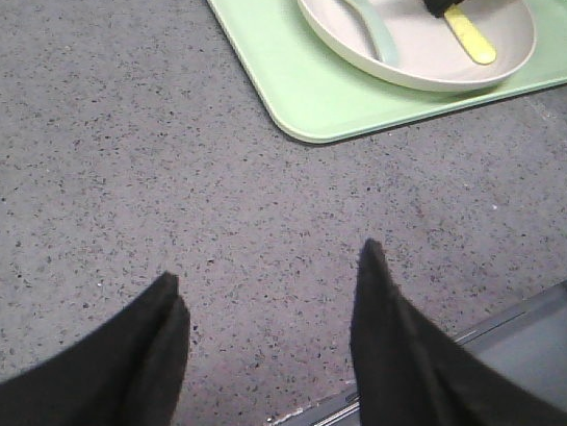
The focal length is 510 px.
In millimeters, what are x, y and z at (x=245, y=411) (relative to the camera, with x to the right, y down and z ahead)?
(-20, 103, 271)

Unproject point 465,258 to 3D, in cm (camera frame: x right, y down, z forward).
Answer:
(12.3, 3.1, 34.9)

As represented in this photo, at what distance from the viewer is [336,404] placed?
0.923 feet

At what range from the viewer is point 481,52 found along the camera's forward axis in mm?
458

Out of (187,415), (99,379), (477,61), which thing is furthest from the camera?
(477,61)

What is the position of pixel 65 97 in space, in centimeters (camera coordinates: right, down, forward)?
(-15.3, -8.1, 35.8)

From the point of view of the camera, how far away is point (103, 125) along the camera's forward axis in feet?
1.15

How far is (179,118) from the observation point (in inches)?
14.46

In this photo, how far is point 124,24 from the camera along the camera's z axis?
40.8cm

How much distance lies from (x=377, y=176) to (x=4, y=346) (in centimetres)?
25.5

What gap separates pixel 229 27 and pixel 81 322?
0.26 m

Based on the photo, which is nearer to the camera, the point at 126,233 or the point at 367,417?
the point at 367,417

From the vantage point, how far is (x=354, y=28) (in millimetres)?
447

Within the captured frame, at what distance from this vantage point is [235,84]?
0.40m

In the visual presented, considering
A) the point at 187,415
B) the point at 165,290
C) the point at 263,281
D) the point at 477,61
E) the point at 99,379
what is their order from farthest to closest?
the point at 477,61 → the point at 263,281 → the point at 187,415 → the point at 165,290 → the point at 99,379

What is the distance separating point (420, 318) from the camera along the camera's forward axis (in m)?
0.10

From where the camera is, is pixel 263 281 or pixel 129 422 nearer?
pixel 129 422

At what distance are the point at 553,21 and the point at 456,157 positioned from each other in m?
0.25

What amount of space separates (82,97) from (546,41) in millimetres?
435

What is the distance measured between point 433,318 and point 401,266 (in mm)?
38

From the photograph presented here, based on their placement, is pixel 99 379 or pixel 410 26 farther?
pixel 410 26

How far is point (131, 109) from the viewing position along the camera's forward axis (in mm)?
363

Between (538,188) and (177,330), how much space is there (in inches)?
14.39
